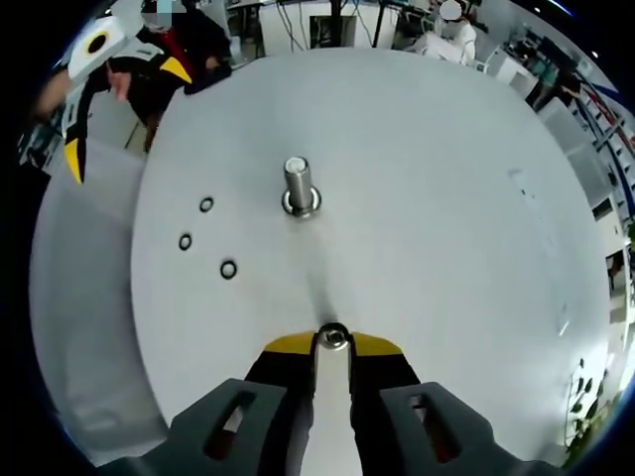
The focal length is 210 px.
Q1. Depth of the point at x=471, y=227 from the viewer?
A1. 19.8 cm

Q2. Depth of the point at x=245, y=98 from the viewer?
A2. 26.6 cm

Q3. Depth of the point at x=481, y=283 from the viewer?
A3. 17.8 cm

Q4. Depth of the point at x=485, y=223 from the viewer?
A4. 20.0 cm

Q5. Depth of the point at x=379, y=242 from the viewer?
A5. 19.1 cm

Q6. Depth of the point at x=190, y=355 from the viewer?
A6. 15.3 cm

